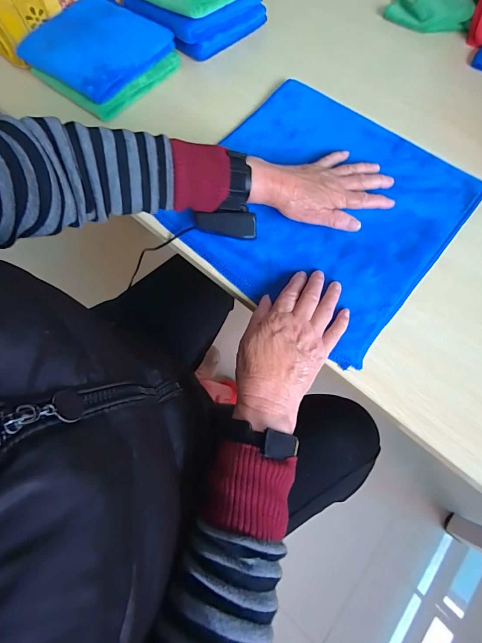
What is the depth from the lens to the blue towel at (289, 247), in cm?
41.6
